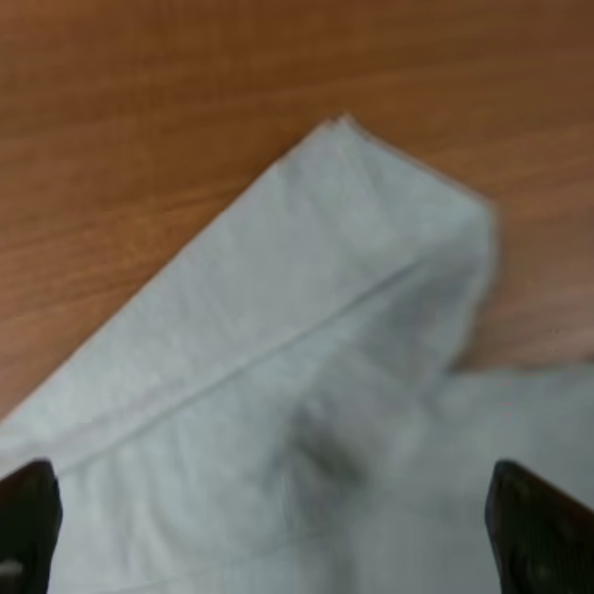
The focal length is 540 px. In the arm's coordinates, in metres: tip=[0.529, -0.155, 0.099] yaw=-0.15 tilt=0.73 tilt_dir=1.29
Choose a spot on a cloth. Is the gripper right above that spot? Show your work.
Cloth: pixel (264, 431)
Where the gripper would land: (240, 464)
Gap right in the picture ≈ 0.009 m
Gap up in the picture ≈ 0.013 m
Picture right, in the arm's axes = (cos(yaw), sin(yaw)) = (cos(-0.15), sin(-0.15)) = (0.989, -0.149)
Picture up, in the arm's axes = (-sin(yaw), cos(yaw)) = (0.149, 0.989)
Move = gap right × picture right + gap up × picture up = 0.009 × (0.989, -0.149) + 0.013 × (0.149, 0.989) = (0.011, 0.012) m
Goal = tip + move = (0.529, -0.155) + (0.011, 0.012) = (0.540, -0.143) m
Length of the move = √(0.011² + 0.012²) = 0.016 m
Lined up (within 0.02 m)? 0.016 < 0.02, so yes
